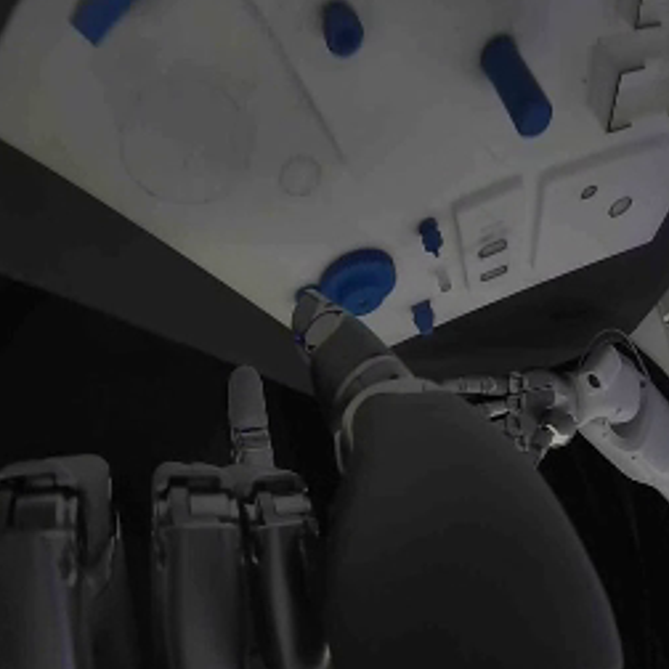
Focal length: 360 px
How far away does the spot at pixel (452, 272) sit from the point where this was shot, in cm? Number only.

30.9

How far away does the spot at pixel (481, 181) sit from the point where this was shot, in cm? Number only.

22.6

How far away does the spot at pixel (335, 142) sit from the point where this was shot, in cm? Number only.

17.7

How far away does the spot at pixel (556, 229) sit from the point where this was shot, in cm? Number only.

27.0

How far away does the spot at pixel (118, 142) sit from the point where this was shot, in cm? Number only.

14.6

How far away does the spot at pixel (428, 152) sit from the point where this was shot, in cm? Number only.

19.9

